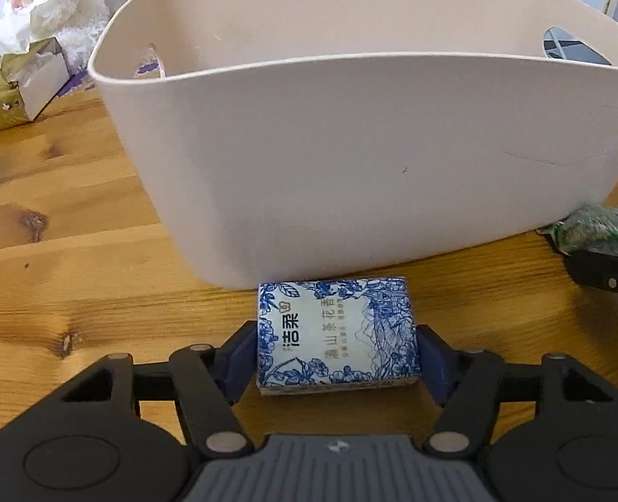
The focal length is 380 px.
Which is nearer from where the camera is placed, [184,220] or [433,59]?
[433,59]

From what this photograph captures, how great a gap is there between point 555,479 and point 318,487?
38 millimetres

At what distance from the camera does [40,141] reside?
0.287 meters

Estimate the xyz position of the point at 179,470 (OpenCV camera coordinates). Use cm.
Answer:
(-2.2, 3.6, 5.3)

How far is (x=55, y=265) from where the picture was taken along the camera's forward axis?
0.650ft

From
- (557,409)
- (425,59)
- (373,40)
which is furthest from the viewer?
(373,40)

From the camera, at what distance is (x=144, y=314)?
0.178 m

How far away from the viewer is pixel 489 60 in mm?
89

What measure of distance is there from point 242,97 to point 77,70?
440 mm

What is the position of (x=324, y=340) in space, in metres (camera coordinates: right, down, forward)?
(0.005, 0.033, 0.139)

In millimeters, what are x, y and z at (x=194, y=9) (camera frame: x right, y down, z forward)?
(-84, -167, 218)

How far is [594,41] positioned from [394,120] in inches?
8.85

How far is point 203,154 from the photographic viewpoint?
0.338 ft

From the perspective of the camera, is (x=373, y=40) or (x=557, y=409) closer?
(x=557, y=409)

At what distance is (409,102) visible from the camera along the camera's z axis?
0.098 metres

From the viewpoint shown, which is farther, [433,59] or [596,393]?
[433,59]

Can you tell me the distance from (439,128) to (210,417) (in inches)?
4.01

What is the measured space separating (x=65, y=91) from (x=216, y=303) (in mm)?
362

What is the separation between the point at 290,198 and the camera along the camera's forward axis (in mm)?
125

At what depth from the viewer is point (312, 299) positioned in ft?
0.489

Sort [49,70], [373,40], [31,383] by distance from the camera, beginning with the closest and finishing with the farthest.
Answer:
[31,383] → [373,40] → [49,70]

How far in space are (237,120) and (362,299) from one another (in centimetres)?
8.6

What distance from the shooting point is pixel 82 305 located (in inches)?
7.14
